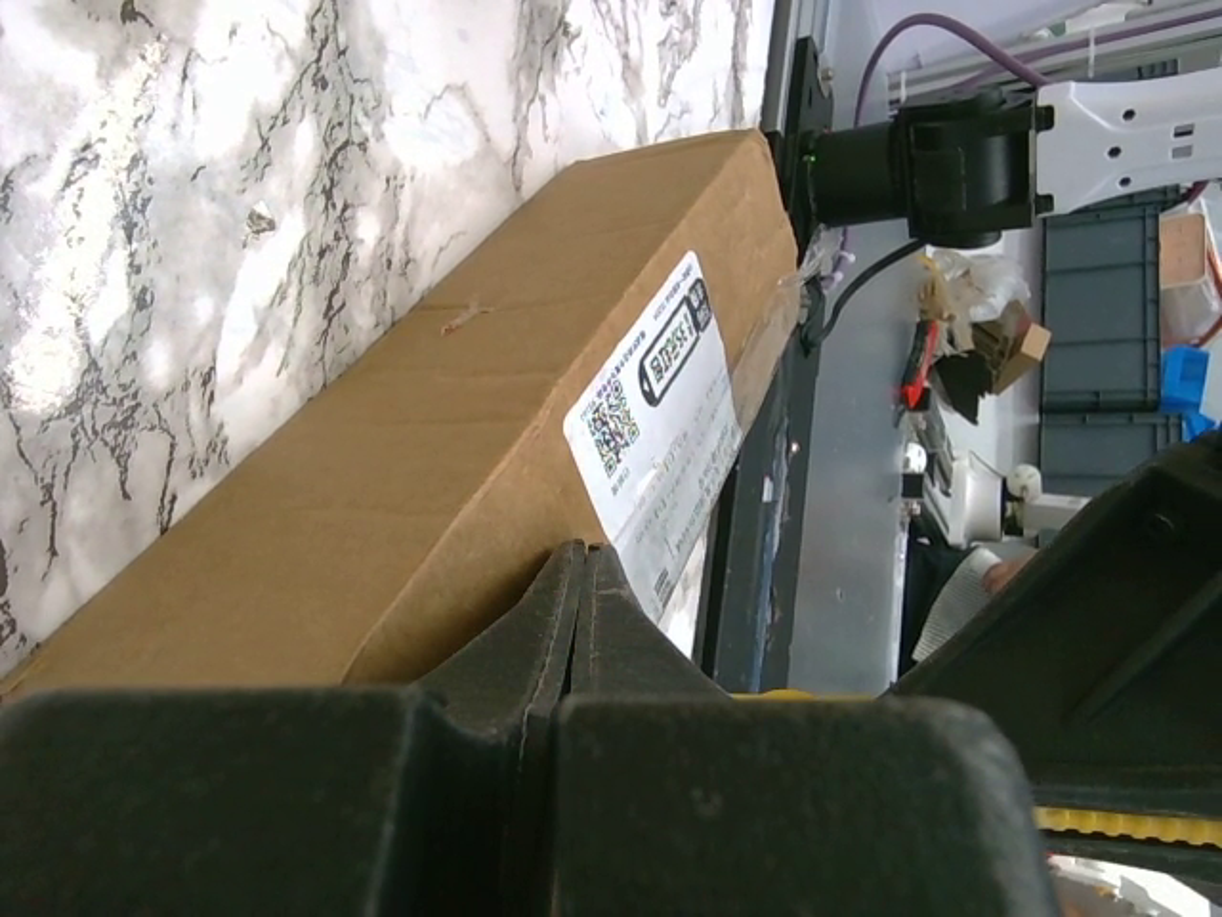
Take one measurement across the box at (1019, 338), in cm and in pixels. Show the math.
Actual span ≈ 15.0 cm
Edges: (985, 360), (1039, 327)
Apparent span = √((1039 − 985)² + (360 − 327)²) = 63 px
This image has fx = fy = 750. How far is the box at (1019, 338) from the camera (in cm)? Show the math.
Distance from the camera = focal length × actual span ÷ apparent span = 750 × 15.0 ÷ 63 = 178.6 cm
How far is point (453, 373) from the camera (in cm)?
16.4
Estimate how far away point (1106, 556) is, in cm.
14.3
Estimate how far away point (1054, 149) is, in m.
0.408
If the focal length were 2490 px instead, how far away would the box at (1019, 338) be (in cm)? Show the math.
Distance from the camera = focal length × actual span ÷ apparent span = 2490 × 15.0 ÷ 63 = 592.9 cm
